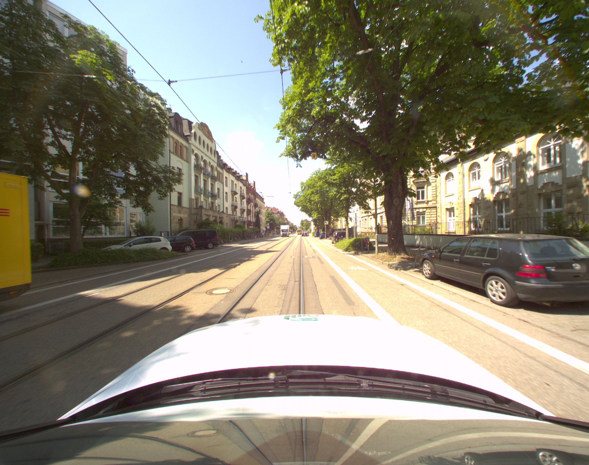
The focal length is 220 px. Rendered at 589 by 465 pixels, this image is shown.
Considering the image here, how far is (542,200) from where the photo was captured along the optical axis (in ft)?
45.3

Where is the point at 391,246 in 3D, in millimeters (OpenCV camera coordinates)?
(4794, 774, 11358)

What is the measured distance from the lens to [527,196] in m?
14.4

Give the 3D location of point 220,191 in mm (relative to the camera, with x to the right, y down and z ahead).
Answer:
(-16711, -8416, 47427)

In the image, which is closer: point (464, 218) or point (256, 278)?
point (256, 278)

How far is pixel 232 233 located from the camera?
35359 millimetres

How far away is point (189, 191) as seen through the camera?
1328 inches

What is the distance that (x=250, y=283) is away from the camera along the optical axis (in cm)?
672

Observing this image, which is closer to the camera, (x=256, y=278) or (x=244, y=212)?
(x=256, y=278)

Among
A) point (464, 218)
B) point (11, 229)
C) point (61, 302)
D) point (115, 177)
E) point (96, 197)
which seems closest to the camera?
point (11, 229)

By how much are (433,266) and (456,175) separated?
19.0 meters

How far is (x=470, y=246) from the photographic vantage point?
555 centimetres

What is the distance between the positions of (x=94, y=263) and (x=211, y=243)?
11.1m

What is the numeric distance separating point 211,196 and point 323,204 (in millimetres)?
21663

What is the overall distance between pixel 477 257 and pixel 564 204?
13.1 meters

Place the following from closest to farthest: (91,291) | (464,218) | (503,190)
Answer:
(91,291), (503,190), (464,218)

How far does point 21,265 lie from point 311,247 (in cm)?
1884

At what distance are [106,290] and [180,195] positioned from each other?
28.9m

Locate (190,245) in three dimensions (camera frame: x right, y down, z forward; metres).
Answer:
(-9.29, 1.24, 19.00)

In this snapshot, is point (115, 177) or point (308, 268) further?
point (115, 177)

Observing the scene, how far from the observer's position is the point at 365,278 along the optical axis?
7.39 m

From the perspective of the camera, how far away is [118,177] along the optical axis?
13892 mm

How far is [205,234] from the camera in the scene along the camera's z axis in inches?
871
